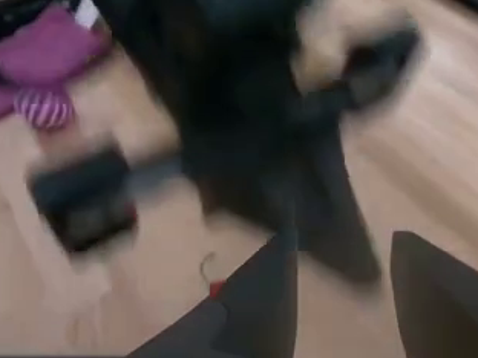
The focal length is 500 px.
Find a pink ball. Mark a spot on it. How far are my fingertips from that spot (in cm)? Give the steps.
Where the fingertips would meet: at (351, 245), depth ≈ 10.9 cm
Pink ball: at (43, 106), depth ≈ 50.1 cm
Ahead = object depth − fingertip depth = 50.1 − 10.9 = 39.2 cm
Right of the fingertips ≈ -27.5 cm
Down from the fingertips ≈ -7.4 cm
Distance = √(ahead² + right² + down²) = √(39.2² + (-27.5)² + (-7.4)²) = 48.5 cm
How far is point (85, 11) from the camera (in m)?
0.632
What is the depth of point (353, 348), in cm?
36.5
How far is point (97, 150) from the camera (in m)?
0.178
